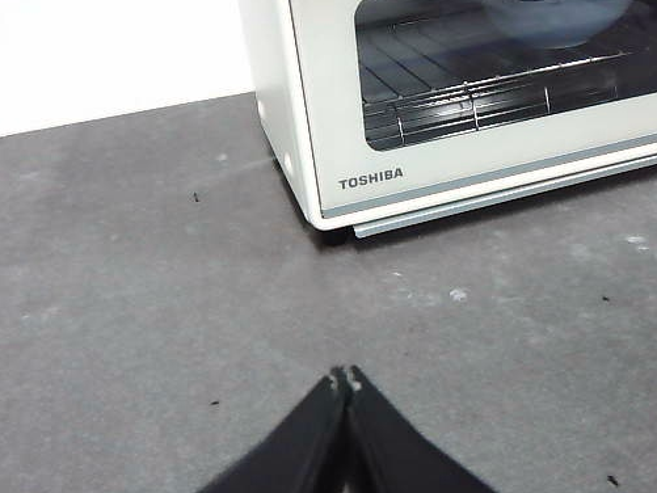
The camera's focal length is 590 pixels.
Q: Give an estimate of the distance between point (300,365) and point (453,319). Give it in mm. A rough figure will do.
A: Estimated: 88 millimeters.
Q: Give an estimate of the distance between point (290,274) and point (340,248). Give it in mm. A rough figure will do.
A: Estimated: 42 millimeters.
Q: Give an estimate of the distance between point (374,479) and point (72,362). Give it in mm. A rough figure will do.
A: Estimated: 297 millimeters.
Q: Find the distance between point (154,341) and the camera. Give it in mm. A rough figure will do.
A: Maybe 346 millimeters.
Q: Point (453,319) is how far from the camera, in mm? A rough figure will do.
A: Close to 329 millimeters.
